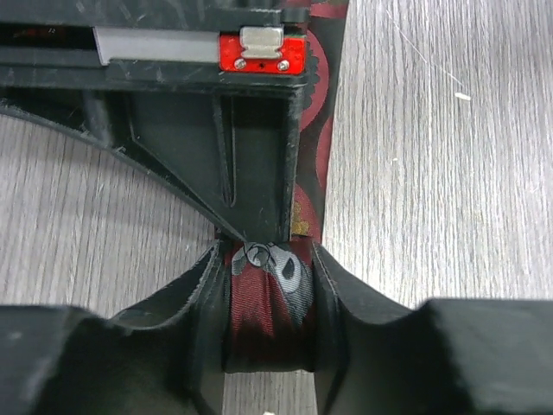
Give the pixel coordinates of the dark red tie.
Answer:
[314,147]

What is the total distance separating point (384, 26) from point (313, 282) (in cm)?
15.1

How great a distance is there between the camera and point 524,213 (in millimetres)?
172

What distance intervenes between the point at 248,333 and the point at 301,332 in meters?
0.018

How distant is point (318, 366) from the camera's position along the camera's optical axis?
0.354 feet

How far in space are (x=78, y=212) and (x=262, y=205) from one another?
91mm

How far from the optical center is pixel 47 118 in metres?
0.098

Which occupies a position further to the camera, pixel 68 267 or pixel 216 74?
pixel 68 267

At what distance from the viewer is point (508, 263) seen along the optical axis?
16.7 cm

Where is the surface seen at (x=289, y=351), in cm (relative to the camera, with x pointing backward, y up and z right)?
(-11.7, -4.9, 0.4)

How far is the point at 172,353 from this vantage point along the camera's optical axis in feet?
0.194

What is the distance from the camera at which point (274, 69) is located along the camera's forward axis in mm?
84

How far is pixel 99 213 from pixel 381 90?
15.3 cm

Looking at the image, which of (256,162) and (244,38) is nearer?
(244,38)

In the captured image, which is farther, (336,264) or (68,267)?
(68,267)

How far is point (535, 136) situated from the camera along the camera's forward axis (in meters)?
0.181

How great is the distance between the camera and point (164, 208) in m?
0.158

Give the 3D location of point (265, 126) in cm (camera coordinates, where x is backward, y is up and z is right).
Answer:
(-10.7, 2.6, -0.4)
